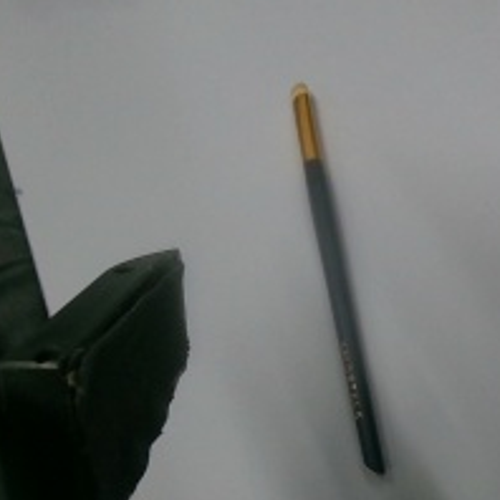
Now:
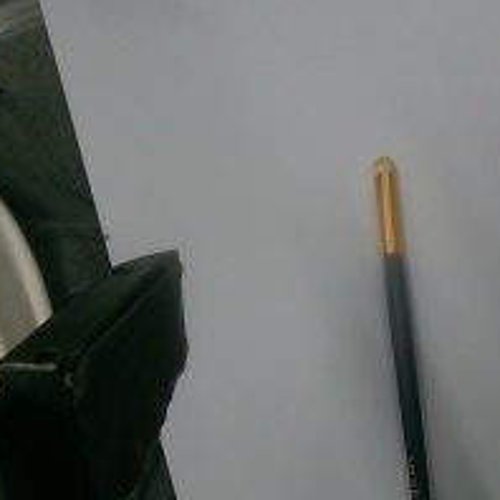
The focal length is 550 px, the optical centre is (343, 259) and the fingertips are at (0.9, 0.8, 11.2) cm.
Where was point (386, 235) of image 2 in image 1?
[305, 146]
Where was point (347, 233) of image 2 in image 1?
[267, 155]
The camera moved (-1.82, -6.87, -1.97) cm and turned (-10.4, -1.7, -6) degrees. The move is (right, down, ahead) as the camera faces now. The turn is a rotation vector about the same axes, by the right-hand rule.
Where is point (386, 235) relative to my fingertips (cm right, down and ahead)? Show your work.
Match in image 1: (305, 146)
Lens distortion: small
Corrected for the turn = (305, 146) rotated by (10.4, 1.7, 6) degrees = (338, 34)
Shift in y = 34 - 235 = -201 px
Pixels from centre = 34 - 259 = -225 px
Depth = (focal length * move down - pixels from centre * move ahead) / shift = (550 * (-6.87) - (-225) * (-1.97)) / (-201) = (-3778.5 - 443.25) / (-201) = -4221.75 / (-201) = 21.0 cm
Right of the camera = (x - centre x) * depth / focal length = (386 - 343) * 21.0 / 550 = 1.6 cm
Down from the camera = (y - centre y) * depth / focal length = (235 - 259) * 21.0 / 550 = -0.9 cm
From the fingertips = (right, down, depth) - fingertips = (1.6, -0.9, 21.0) - (0.9, 0.8, 11.2) = (0.7, -1.7, 9.8) cm
Would closing now pinch that exact spot? no
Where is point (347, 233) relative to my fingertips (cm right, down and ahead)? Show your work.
Match in image 1: (267, 155)
Lens distortion: small
Corrected for the turn = (267, 155) rotated by (10.4, 1.7, 6) degrees = (297, 40)
Shift in y = 40 - 233 = -193 px
Pixels from centre = 40 - 259 = -219 px
Depth = (focal length * move down - pixels from centre * move ahead) / shift = (550 * (-6.87) - (-219) * (-1.97)) / (-193) = (-3778.5 - 431.43) / (-193) = -4209.93 / (-193) = 21.8 cm
Right of the camera = (x - centre x) * depth / focal length = (347 - 343) * 21.8 / 550 = 0.2 cm
Down from the camera = (y - centre y) * depth / focal length = (233 - 259) * 21.8 / 550 = -1.0 cm
From the fingertips = (right, down, depth) - fingertips = (0.2, -1.0, 21.8) - (0.9, 0.8, 11.2) = (-0.7, -1.8, 10.6) cm
Would closing now pinch that exact spot? no
